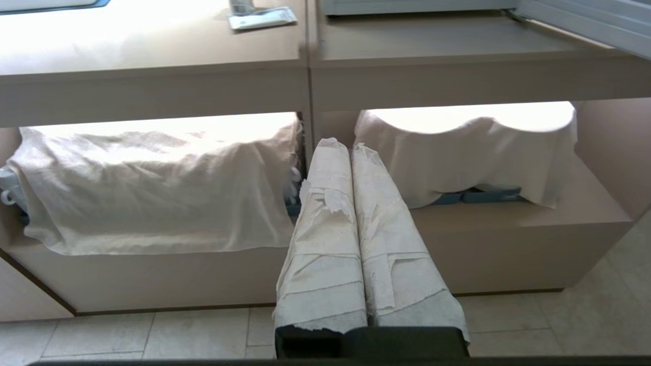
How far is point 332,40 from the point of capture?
597 millimetres

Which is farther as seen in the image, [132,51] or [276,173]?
[276,173]

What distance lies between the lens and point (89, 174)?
0.862 meters

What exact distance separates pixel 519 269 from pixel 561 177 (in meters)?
0.325

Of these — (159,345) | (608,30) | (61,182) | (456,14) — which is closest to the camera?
(608,30)

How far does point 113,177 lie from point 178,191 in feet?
0.542

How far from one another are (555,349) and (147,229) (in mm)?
1240

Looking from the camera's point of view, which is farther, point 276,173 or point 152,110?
point 276,173

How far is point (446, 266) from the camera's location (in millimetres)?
1042

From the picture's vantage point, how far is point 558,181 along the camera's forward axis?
903 millimetres

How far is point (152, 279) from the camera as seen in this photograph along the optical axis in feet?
3.308

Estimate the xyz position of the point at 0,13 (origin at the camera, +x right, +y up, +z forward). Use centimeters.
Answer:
(-68.6, 35.9, 72.8)

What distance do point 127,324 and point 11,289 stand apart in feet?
1.096

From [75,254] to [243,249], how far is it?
43.2 centimetres

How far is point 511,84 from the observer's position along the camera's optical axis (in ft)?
1.970

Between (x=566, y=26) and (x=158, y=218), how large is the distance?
37.14 inches

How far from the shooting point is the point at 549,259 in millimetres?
1044

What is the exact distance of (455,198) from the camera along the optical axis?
958mm

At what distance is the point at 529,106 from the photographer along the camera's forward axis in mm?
855

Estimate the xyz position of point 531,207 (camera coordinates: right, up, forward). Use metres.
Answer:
(0.553, -0.065, 0.956)

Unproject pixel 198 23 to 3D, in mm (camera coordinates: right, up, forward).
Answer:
(-242, 303, 660)

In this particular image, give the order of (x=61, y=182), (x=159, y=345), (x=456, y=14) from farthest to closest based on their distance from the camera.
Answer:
1. (x=159, y=345)
2. (x=61, y=182)
3. (x=456, y=14)

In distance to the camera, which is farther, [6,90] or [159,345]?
[159,345]
